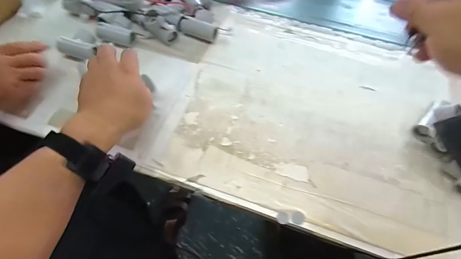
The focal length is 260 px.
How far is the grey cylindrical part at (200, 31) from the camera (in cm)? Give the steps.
Endpoints: (178, 22), (216, 36)
Actual size ≈ 8.4 cm
Size in pixels = sqrt((216 - 178)^2 + (36 - 22)^2) = 40 px
Depth = focal length * actual size / size in pixels = 260 * 8.4 / 40 = 54.6 cm
